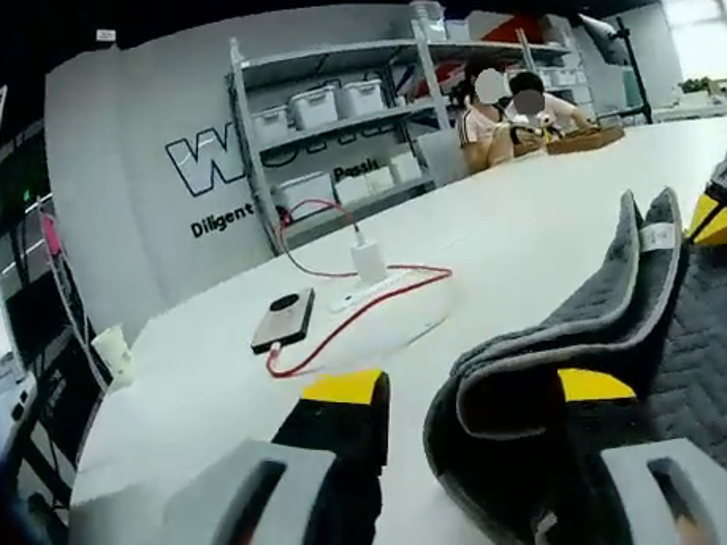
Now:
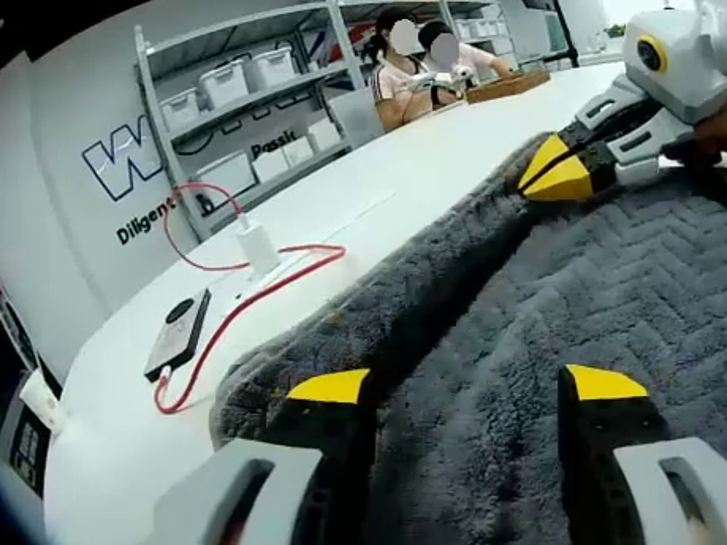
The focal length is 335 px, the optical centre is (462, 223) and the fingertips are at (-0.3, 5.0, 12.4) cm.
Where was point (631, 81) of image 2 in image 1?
out of view
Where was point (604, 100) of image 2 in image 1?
[726, 166]
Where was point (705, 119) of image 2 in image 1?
out of view
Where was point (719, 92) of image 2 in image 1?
out of view
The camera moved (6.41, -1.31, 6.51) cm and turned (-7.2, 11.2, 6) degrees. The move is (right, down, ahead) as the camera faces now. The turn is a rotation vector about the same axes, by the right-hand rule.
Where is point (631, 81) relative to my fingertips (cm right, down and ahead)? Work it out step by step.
Match in image 1: out of view, so can't triangulate
Depth by eye ≈ 20.9 cm
Right of the camera ≈ 12.5 cm
Down from the camera ≈ -10.5 cm
Offset = (right, down, depth) - fingertips = (12.5, -10.5, 20.9) - (-0.3, 5.0, 12.4) = (12.8, -15.5, 8.5) cm
Between the fingers? no
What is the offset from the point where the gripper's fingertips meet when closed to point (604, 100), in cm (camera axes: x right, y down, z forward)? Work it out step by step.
Match in image 1: (726, 166)
Lens distortion: too large to triangulate
Depth by eye ≈ 21.8 cm
Right of the camera ≈ 10.4 cm
Down from the camera ≈ -9.0 cm
Offset = (right, down, depth) - fingertips = (10.4, -9.0, 21.8) - (-0.3, 5.0, 12.4) = (10.7, -14.0, 9.4) cm
Between the fingers? no
